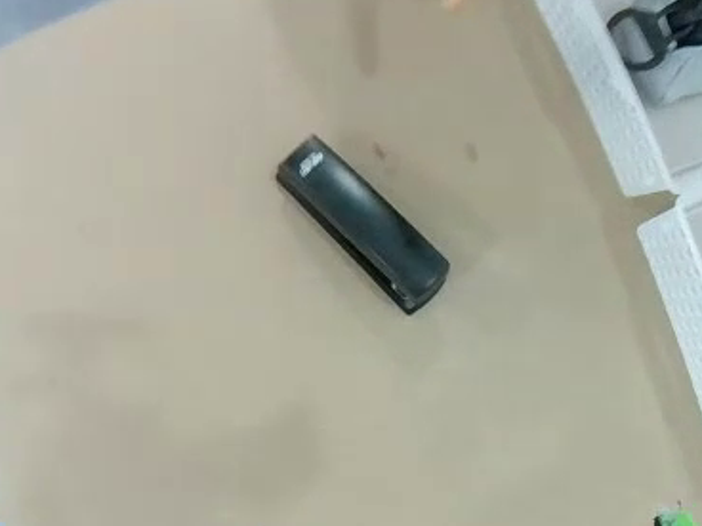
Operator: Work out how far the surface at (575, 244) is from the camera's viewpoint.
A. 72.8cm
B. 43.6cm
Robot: B. 43.6cm
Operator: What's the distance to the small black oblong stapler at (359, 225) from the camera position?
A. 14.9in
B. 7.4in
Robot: A. 14.9in
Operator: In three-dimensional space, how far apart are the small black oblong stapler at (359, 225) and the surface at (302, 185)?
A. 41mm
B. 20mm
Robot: A. 41mm
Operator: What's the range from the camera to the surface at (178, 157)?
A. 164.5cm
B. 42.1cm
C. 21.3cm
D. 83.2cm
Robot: B. 42.1cm
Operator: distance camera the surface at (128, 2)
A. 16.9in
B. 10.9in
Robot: A. 16.9in
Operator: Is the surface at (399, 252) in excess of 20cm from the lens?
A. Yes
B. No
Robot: A. Yes
